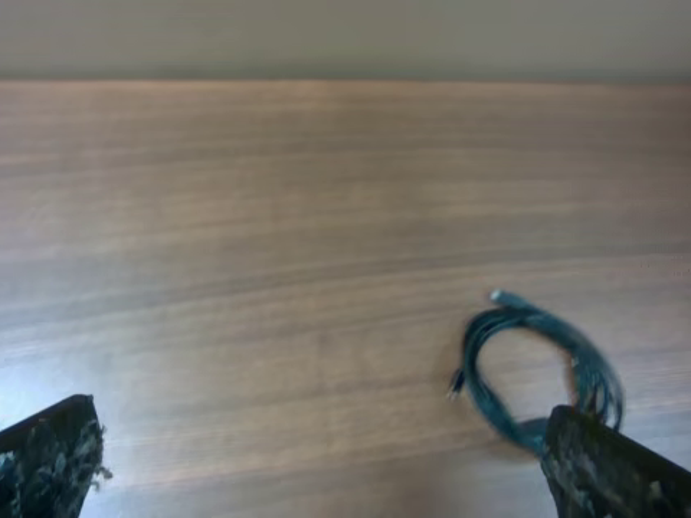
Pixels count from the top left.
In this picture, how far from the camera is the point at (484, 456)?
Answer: Roughly 37.2 cm from the viewpoint.
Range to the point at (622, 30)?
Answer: Around 53.3 cm.
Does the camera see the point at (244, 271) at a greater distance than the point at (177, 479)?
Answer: yes
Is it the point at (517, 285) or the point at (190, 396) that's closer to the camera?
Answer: It looks like the point at (190, 396) is nearer.
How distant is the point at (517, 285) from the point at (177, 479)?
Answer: Just about 33.2 cm.
